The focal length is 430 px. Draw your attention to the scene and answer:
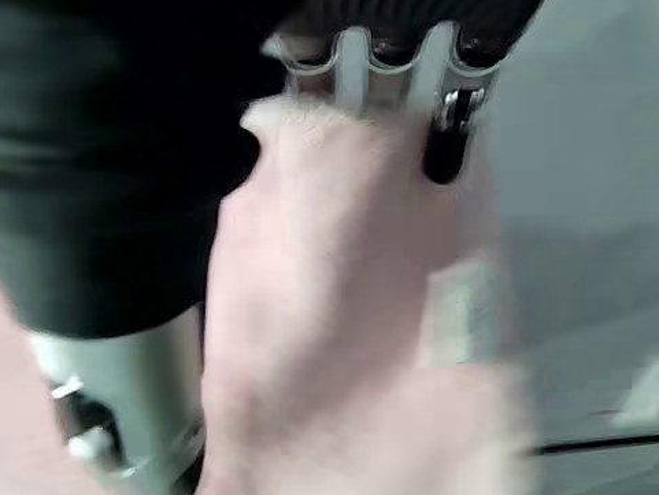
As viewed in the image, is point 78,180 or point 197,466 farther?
point 197,466

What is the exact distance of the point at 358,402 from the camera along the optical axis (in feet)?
0.604

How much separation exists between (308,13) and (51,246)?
0.052 m

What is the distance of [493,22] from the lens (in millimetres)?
79

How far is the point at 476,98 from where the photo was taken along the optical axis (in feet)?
0.430

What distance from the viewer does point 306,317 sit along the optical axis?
188mm

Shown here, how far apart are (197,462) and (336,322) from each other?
0.104 meters

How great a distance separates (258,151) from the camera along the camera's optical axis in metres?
0.071

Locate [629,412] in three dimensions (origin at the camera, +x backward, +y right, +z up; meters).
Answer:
(-0.418, 0.301, -0.165)

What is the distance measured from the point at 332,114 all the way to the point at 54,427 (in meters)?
0.186

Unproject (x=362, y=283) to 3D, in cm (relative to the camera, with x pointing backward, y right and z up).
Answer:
(-18.1, 1.4, -1.5)

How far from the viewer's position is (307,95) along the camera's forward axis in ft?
0.451

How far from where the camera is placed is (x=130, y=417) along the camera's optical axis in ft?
0.250

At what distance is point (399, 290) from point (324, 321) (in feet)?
0.119

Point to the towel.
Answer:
(341, 318)

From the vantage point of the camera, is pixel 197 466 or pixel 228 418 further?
pixel 228 418

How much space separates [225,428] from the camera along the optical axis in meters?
0.188

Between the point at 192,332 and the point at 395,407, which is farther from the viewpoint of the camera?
the point at 395,407
